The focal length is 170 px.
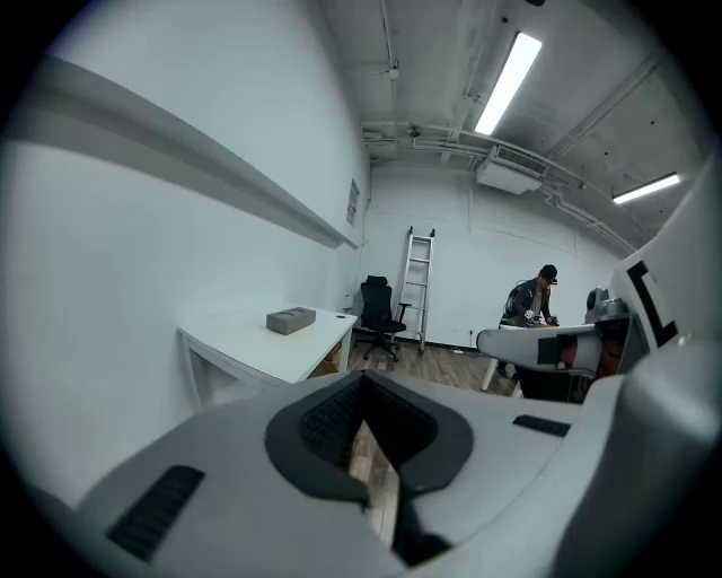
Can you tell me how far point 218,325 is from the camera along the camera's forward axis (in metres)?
0.608

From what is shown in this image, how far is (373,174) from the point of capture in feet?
9.425

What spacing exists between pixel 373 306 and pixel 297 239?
1.686 metres

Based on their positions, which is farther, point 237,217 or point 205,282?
point 237,217

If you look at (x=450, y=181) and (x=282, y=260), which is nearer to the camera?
(x=282, y=260)

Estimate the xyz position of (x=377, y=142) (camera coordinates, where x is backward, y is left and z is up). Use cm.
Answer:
(-227.1, -25.1, 237.7)

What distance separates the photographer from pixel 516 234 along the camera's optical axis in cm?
247.5

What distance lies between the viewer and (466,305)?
271.8 cm

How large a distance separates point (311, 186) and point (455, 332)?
305.0 cm

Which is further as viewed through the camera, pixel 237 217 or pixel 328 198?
pixel 328 198

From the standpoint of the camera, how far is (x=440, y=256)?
9.056ft

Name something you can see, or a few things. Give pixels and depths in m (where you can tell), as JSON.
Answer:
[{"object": "person", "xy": [530, 301]}, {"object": "ladder", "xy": [415, 288], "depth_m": 2.843}]

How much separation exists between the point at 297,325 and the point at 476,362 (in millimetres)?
2875

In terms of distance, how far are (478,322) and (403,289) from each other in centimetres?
155.1

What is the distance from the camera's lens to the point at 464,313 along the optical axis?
8.968 feet

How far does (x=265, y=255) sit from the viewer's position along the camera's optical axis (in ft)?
3.455

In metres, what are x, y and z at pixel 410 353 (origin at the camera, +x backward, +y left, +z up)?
(-2.525, -0.756, -1.031)

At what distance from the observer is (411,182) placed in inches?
109.09
